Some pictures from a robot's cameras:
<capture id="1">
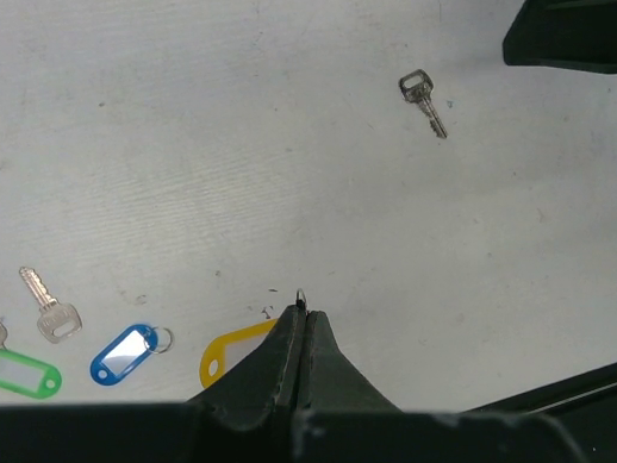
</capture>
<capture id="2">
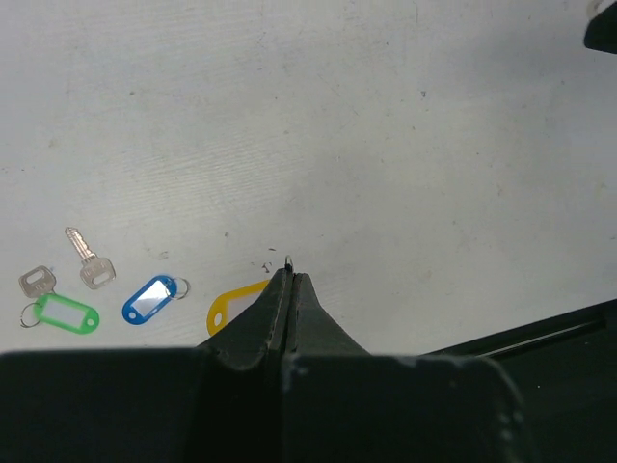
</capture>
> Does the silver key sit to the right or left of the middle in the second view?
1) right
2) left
2
